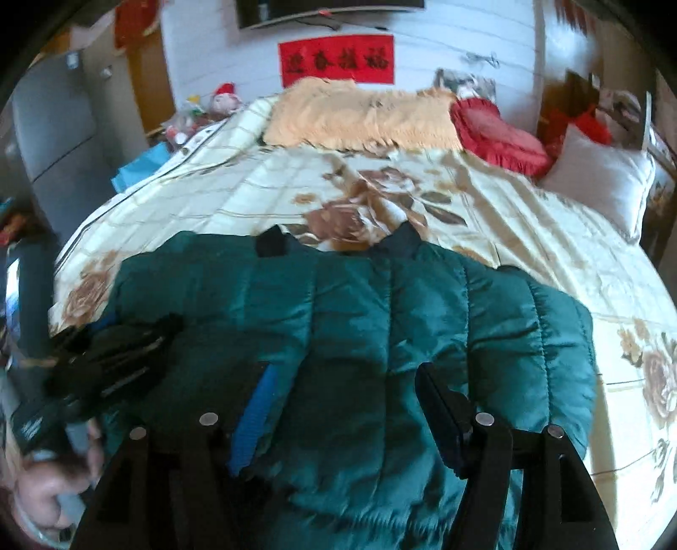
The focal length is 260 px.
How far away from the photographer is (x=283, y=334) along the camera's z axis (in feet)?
0.49

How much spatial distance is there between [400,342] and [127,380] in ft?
0.54

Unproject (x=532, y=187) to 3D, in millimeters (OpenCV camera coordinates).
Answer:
(416, -247, 416)

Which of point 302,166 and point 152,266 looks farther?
point 302,166

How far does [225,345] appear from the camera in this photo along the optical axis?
14.6 cm

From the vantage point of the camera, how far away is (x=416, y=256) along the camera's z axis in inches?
8.99

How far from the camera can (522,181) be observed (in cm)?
41.5

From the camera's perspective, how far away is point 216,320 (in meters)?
0.16

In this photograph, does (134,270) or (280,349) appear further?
(134,270)

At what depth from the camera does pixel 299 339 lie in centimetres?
14.8

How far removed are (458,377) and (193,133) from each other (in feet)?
3.72

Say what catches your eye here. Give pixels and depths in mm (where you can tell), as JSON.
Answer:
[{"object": "jacket", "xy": [381, 322], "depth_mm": 150}, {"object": "grey cabinet", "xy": [55, 140]}]

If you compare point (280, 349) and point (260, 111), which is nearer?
point (280, 349)

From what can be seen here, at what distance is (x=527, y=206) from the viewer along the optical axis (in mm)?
360

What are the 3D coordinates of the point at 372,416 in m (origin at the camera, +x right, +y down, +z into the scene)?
(0.016, 0.061, 0.127)

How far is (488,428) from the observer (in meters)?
0.06

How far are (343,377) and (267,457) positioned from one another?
63mm

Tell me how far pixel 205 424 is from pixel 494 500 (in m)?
0.08
